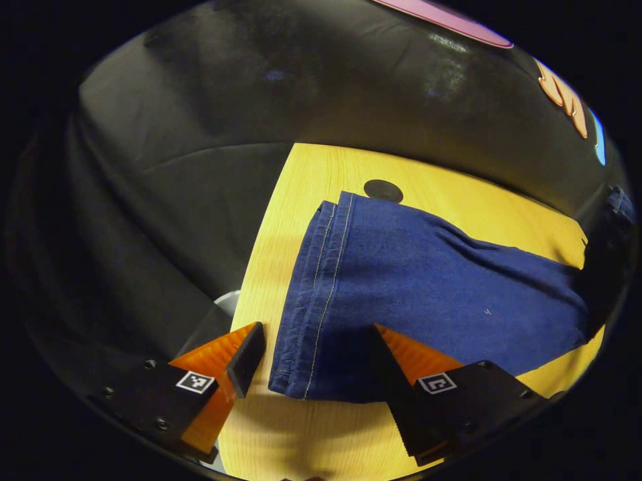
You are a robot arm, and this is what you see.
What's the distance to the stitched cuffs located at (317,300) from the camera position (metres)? 0.145
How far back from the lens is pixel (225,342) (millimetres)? 100
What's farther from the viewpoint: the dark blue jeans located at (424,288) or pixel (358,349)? dark blue jeans located at (424,288)
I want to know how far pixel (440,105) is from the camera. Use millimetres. 224
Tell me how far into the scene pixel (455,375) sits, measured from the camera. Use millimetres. 59
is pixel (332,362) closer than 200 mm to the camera yes
